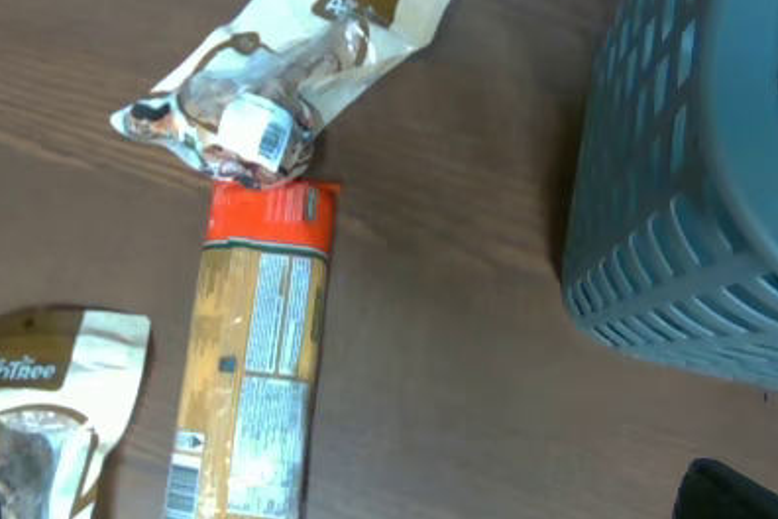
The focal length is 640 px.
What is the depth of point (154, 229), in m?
0.453
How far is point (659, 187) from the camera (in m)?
0.240
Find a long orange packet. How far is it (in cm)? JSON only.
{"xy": [238, 461], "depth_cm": 37.9}
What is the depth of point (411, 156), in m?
0.455
